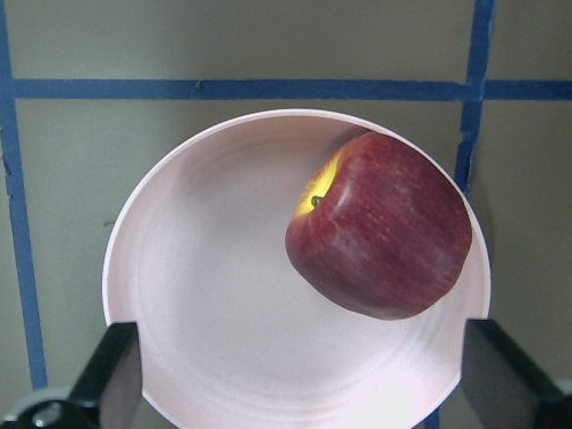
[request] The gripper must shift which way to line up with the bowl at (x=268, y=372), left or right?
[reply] left
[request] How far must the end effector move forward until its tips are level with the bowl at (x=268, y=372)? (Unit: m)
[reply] 0.139 metres
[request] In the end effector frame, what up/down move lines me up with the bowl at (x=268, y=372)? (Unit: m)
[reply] down: 0.088 metres
